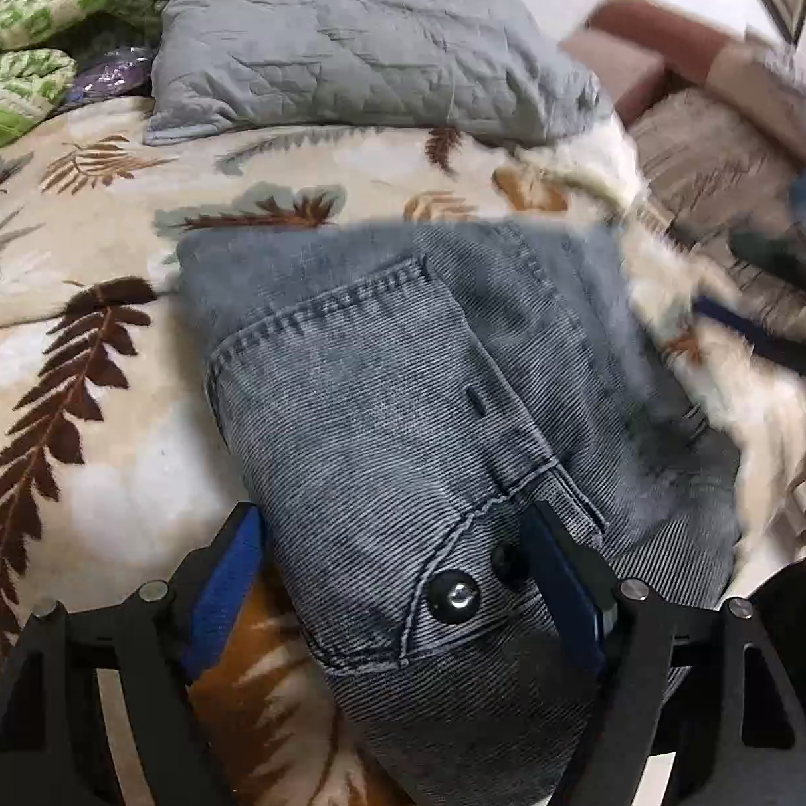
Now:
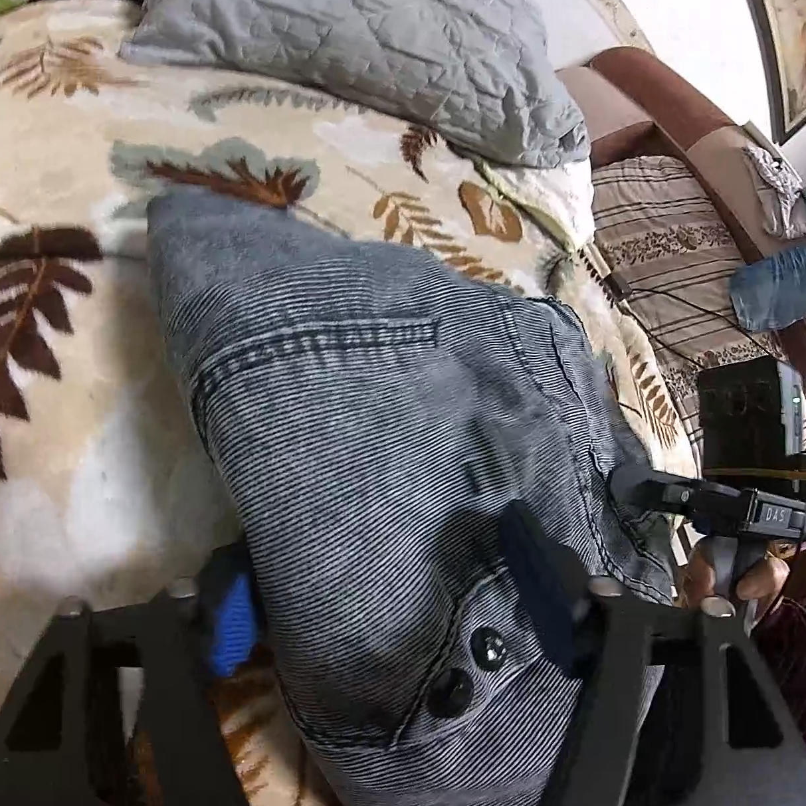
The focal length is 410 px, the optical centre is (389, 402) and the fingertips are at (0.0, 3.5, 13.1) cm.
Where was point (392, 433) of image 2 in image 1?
[373, 373]
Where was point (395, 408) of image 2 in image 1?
[377, 352]
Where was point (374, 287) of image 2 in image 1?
[357, 258]
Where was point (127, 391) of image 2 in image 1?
[183, 389]
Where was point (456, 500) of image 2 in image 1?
[456, 424]
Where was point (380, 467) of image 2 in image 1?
[361, 404]
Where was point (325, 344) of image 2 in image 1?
[303, 318]
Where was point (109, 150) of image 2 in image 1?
[151, 219]
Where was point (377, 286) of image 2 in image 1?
[360, 256]
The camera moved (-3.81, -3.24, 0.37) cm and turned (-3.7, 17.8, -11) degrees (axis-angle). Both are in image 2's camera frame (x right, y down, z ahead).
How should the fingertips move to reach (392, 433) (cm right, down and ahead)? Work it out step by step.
Match in image 1: (373, 373)
Lens distortion: small
Corrected for the turn = (373, 373) rotated by (3.7, -17.8, 11) degrees = (249, 328)
Disparity in x = 249 − 392 = -143 px
Pixels from centre = 249 − 389 = -140 px
Depth = (focal length × move right − pixels from centre × move ahead) ÷ disparity = (410 × (-3.81) − (-140) × 0.37) ÷ (-143) = (-1562.1 − (-51.8)) ÷ (-143) = -1510.3 ÷ (-143) = 10.6 cm
Right of the camera = (x − centre x) × depth ÷ focal length = (392 − 389) × 10.6 ÷ 410 = 0.1 cm
Down from the camera = (y − centre y) × depth ÷ focal length = (433 − 402) × 10.6 ÷ 410 = 0.8 cm
Offset = (right, down, depth) − fingertips = (0.1, 0.8, 10.6) − (0.0, 3.5, 13.1) = (0.1, -2.7, -2.5) cm
If I closed now, would that point be between the fingertips? no
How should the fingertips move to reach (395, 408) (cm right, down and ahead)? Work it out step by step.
Match in image 1: (377, 352)
Lens distortion: small
Corrected for the turn = (377, 352) rotated by (3.7, -17.8, 11) degrees = (257, 307)
Disparity in x = 257 − 395 = -138 px
Pixels from centre = 257 − 389 = -132 px
Depth = (focal length × move right − pixels from centre × move ahead) ÷ disparity = (410 × (-3.81) − (-132) × 0.37) ÷ (-138) = (-1562.1 − (-48.84)) ÷ (-138) = -1513.26 ÷ (-138) = 11.0 cm
Right of the camera = (x − centre x) × depth ÷ focal length = (395 − 389) × 11.0 ÷ 410 = 0.2 cm
Down from the camera = (y − centre y) × depth ÷ focal length = (408 − 402) × 11.0 ÷ 410 = 0.2 cm
Offset = (right, down, depth) − fingertips = (0.2, 0.2, 11.0) − (0.0, 3.5, 13.1) = (0.2, -3.3, -2.1) cm
If I closed now, would that point be between the fingertips? no
